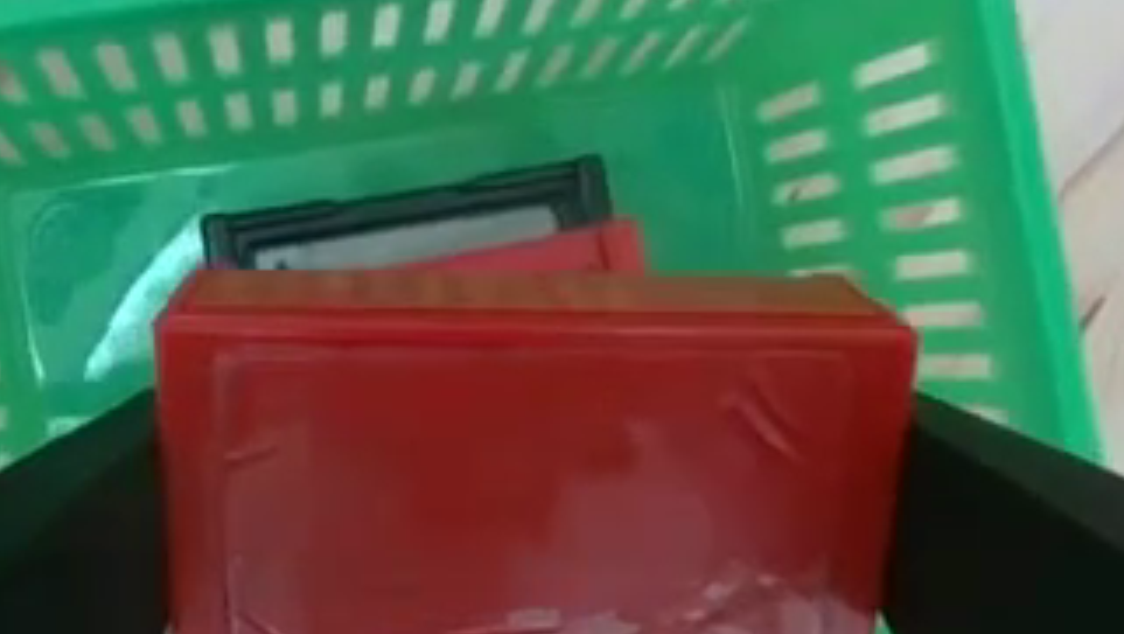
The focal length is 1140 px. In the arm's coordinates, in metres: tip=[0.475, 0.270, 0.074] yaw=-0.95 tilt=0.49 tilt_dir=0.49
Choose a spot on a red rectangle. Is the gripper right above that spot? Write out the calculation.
Red rectangle: pixel (523, 471)
Where the gripper would land: (532, 436)
Gap right in the image: about -0.004 m
Gap up in the image: about -0.002 m
Image right, in the arm's axes = (cos(yaw), sin(yaw)) = (cos(-0.95), sin(-0.95)) = (0.582, -0.813)
Image up, in the arm's axes = (-sin(yaw), cos(yaw)) = (0.813, 0.582)
Move = gap right * image right + gap up * image up = -0.004 * (0.582, -0.813) + (-0.002) * (0.813, 0.582) = (-0.004, 0.002) m
Target = tip + move = (0.475, 0.270) + (-0.004, 0.002) = (0.471, 0.272) m
Length of the move = sqrt((-0.004)^2 + 0.002^2) = 0.004 m
Lined up (within 0.02 m)? 0.004 < 0.02, so yes
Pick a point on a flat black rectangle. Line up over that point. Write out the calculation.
Flat black rectangle: pixel (404, 236)
Where the gripper would land: (532, 436)
Gap right in the image: about -0.010 m
Gap up in the image: about 0.028 m
Image right, in the arm's axes = (cos(yaw), sin(yaw)) = (cos(-0.95), sin(-0.95)) = (0.582, -0.813)
Image up, in the arm's axes = (-sin(yaw), cos(yaw)) = (0.813, 0.582)
Move = gap right * image right + gap up * image up = -0.010 * (0.582, -0.813) + 0.028 * (0.813, 0.582) = (0.017, 0.024) m
Target = tip + move = (0.475, 0.270) + (0.017, 0.024) = (0.492, 0.294) m
Length of the move = sqrt(0.017^2 + 0.024^2) = 0.029 m
Lined up already (within 0.02 m)? 0.029 >= 0.02, so no
